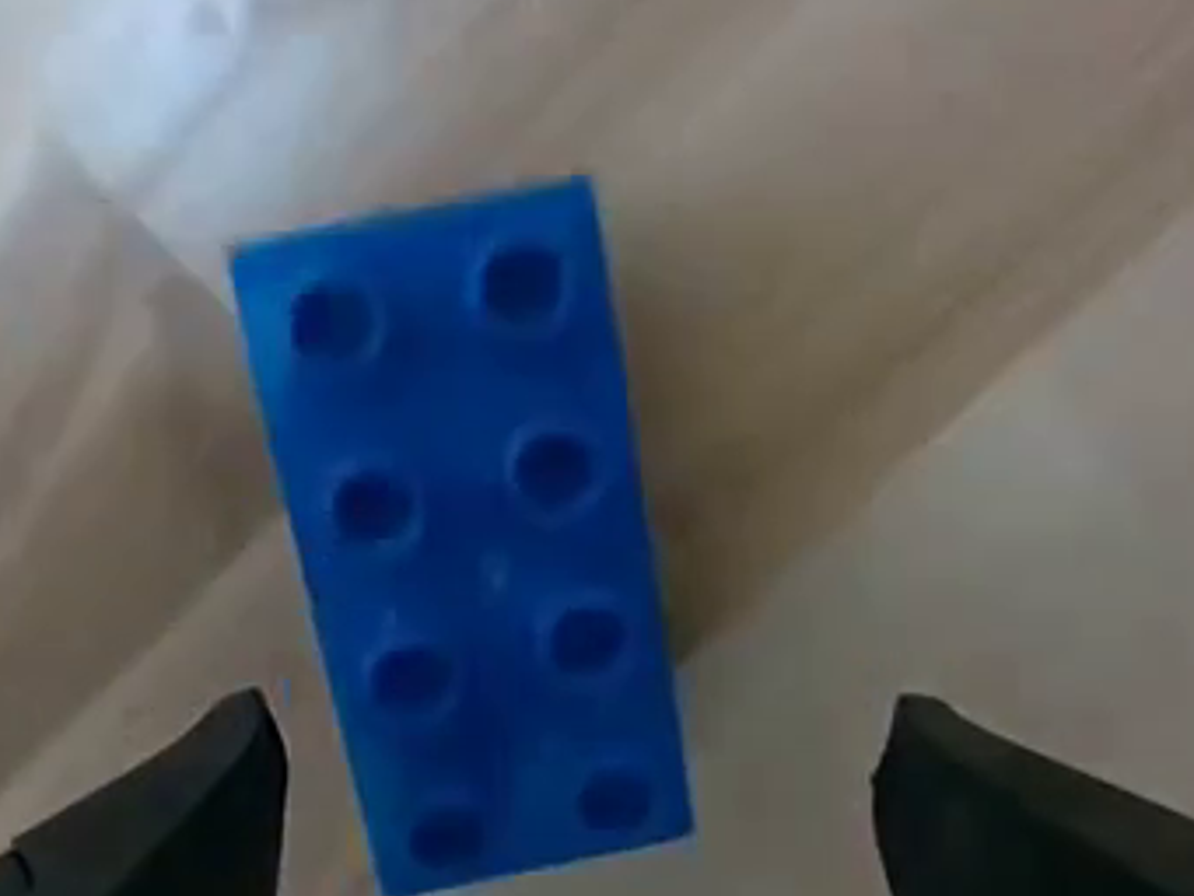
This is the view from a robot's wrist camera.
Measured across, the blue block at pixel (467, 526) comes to 3 cm.
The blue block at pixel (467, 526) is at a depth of 10 cm.
